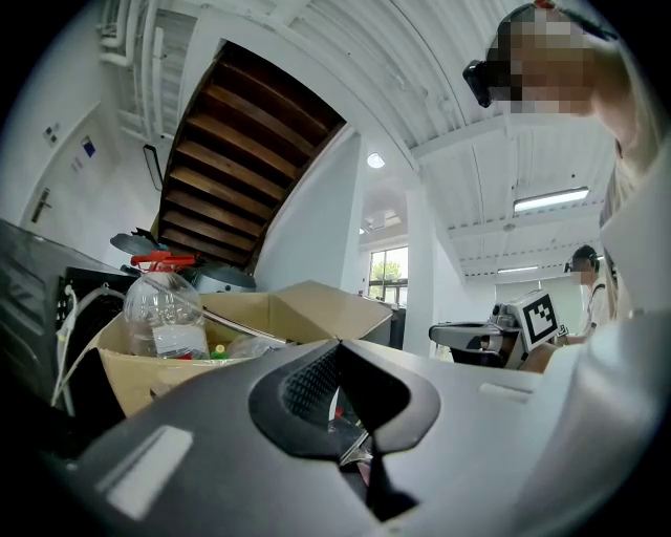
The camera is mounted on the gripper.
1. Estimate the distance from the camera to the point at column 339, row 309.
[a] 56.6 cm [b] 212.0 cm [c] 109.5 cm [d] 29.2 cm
[a] 56.6 cm
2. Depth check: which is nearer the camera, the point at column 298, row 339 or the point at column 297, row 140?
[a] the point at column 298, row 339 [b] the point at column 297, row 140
[a] the point at column 298, row 339
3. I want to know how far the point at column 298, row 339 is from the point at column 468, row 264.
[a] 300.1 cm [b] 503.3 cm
[b] 503.3 cm
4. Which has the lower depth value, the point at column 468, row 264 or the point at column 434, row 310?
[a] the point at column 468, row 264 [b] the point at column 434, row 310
[b] the point at column 434, row 310
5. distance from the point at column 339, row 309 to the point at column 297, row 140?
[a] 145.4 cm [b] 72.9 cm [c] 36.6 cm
[a] 145.4 cm
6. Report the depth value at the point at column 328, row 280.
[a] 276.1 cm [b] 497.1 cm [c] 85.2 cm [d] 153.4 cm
[c] 85.2 cm
